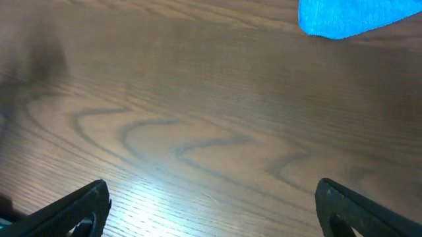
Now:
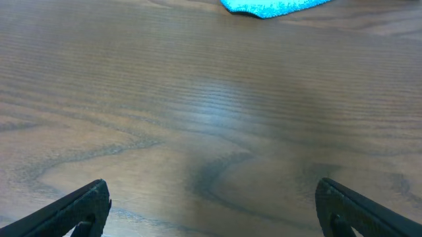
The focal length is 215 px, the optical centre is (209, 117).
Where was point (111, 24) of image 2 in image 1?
[213, 44]
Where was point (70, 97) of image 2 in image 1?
[192, 103]
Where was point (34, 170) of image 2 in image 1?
[178, 149]
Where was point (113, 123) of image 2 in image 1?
[219, 124]
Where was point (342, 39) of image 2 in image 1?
[409, 61]
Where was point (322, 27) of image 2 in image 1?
[392, 47]
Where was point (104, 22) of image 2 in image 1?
[207, 43]
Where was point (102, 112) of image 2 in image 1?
[212, 116]
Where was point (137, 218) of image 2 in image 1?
[236, 184]
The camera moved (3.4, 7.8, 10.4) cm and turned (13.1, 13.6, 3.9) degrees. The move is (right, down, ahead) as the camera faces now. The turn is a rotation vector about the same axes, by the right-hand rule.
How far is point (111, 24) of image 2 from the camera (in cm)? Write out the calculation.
Same point in image 1: (213, 44)
Lens distortion: small
With the camera's turn undone = (213, 44) rotated by (-13.1, -13.6, -3.9) degrees = (159, 96)
Shift in y = 96 - 24 = 72 px
Pixels from centre = 96 - 117 = -21 px
Depth = (focal length * move down - pixels from centre * move ahead) / shift = (215 * 7.8 - (-21) * 10.4) / 72 = (1677 - (-218.4)) / 72 = 1895.4 / 72 = 26.3 cm
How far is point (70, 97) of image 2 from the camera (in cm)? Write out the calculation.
Same point in image 1: (192, 103)
Lens distortion: small
With the camera's turn undone = (192, 103) rotated by (-13.1, -13.6, -3.9) degrees = (139, 156)
Shift in x = 139 - 70 = 69 px
Pixels from centre = 139 - 209 = -70 px
Depth = (focal length * move right - pixels from centre * move ahead) / shift = (215 * 3.4 - (-70) * 10.4) / 69 = (731 - (-728)) / 69 = 1459 / 69 = 21.1 cm
